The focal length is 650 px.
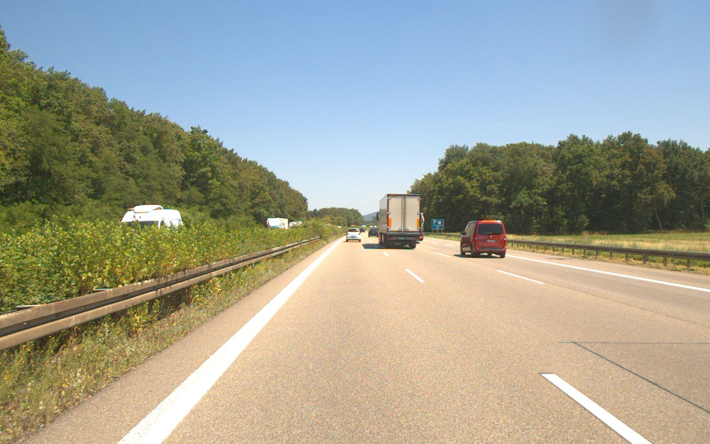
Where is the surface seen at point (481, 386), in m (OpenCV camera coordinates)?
(1.23, 1.52, 6.30)

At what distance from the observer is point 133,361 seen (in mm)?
7187

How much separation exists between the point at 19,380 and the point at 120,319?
171 inches

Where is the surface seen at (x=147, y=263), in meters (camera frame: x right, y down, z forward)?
(-3.02, 0.57, 9.47)

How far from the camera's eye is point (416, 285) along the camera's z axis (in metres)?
17.4

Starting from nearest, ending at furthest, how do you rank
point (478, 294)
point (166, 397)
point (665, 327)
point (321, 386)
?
1. point (166, 397)
2. point (321, 386)
3. point (665, 327)
4. point (478, 294)

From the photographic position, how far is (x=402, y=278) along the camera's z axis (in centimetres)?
1982

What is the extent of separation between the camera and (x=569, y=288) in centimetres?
1686

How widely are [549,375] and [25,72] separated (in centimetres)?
7787

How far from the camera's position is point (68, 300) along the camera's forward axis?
6.84 metres

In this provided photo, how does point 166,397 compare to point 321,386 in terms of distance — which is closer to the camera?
point 166,397

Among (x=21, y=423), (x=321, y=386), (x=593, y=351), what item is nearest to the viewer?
(x=21, y=423)

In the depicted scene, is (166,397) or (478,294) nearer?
(166,397)

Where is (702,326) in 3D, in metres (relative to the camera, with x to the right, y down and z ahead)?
(5.55, 1.59, 10.30)

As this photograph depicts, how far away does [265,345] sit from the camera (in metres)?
8.34

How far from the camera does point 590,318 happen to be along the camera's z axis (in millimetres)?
11227

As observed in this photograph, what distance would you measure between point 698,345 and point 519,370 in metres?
3.01

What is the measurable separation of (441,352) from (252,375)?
2472 mm

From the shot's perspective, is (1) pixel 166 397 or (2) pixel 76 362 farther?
(2) pixel 76 362

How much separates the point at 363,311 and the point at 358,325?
1.76m

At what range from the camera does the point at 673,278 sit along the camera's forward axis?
20175 millimetres

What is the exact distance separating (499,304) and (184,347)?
7133mm

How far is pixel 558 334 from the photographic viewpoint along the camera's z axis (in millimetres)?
9468
